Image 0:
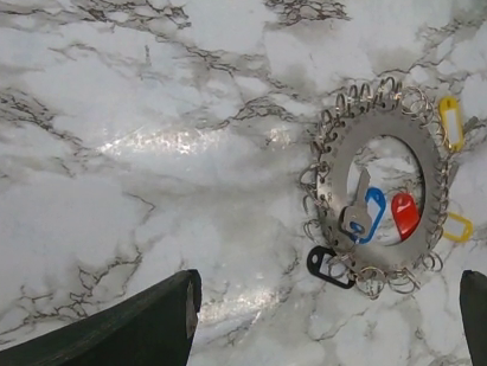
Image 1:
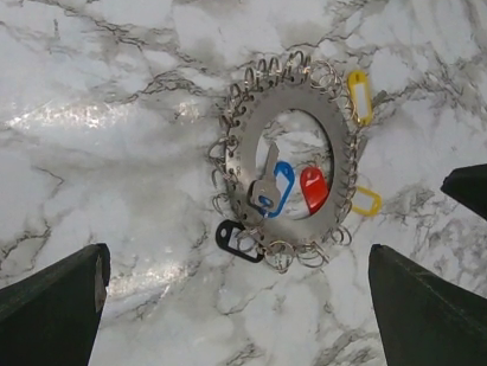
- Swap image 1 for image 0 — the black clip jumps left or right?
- right
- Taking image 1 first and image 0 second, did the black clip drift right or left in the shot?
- right
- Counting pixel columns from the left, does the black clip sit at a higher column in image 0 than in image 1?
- yes
